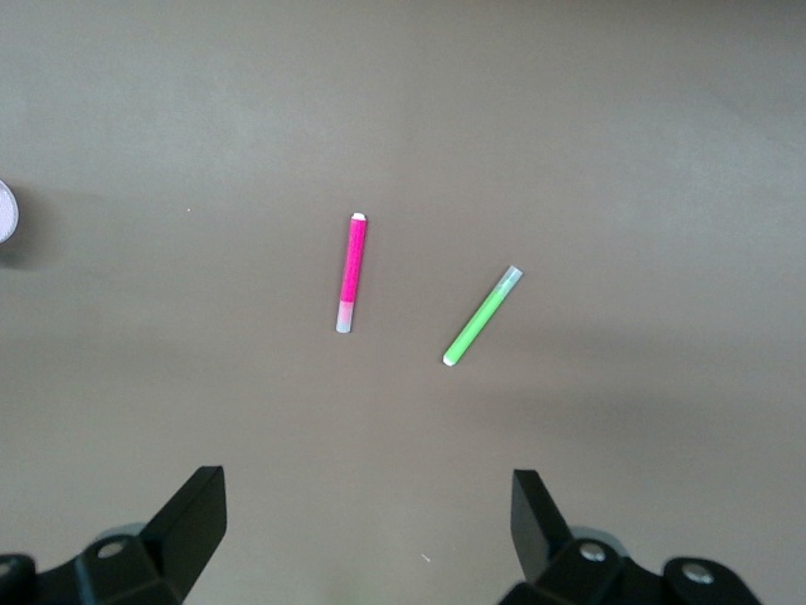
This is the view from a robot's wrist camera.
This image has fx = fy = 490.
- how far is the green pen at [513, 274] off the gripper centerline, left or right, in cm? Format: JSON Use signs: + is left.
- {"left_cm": -13.1}
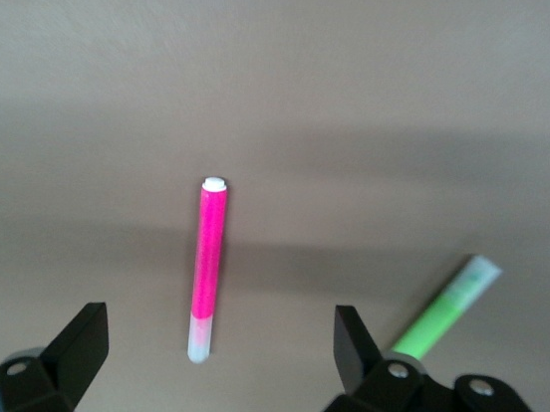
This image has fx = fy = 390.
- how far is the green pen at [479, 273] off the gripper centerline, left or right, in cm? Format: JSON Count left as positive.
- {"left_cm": -16.0}
